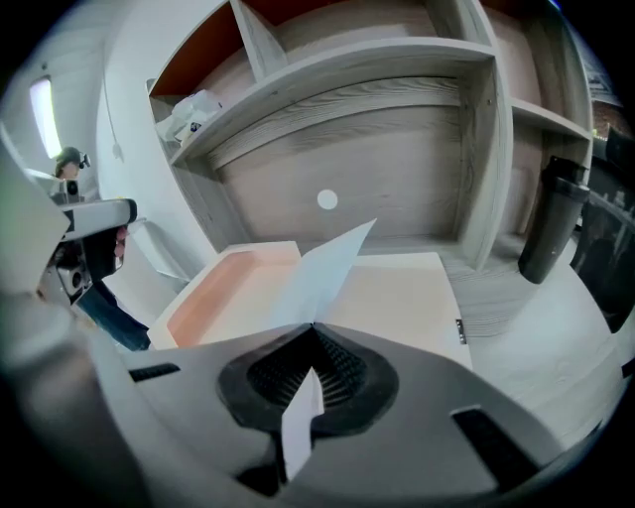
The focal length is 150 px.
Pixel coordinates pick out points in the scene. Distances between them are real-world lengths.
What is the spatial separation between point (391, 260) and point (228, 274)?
14.95 inches

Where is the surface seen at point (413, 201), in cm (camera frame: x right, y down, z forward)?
(21.0, -10.7, 28.5)

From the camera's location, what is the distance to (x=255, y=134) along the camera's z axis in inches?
10.85

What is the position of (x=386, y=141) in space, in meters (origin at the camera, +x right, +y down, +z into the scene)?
(0.132, -0.207, 0.232)

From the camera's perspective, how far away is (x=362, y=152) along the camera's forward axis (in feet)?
0.848

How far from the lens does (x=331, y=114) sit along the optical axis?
0.223m

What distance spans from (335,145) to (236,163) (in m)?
0.267

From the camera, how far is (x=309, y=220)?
1.299ft

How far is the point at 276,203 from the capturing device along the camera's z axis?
1.287ft

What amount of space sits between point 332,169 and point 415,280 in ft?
0.888

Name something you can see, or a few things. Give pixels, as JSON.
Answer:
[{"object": "dark bottle", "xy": [551, 219]}, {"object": "paper", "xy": [332, 273]}]

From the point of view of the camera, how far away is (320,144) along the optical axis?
0.887 ft

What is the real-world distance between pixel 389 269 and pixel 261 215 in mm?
374

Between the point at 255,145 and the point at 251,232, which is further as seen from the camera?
the point at 251,232

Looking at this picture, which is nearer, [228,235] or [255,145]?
[255,145]

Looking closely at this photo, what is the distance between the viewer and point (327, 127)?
0.803 feet

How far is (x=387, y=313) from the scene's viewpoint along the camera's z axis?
0.203m
